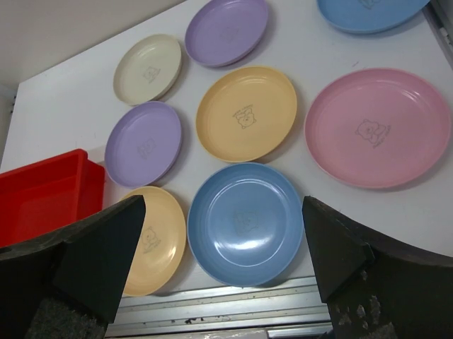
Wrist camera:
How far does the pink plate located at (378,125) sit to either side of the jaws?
right 233 millimeters
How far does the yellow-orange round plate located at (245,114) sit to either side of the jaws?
right 28 millimeters
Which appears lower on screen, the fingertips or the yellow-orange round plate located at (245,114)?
the fingertips
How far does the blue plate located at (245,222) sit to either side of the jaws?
right 27 millimeters
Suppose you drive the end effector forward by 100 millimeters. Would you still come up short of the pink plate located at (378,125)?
yep
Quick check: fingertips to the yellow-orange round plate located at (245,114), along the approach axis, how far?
341 millimeters
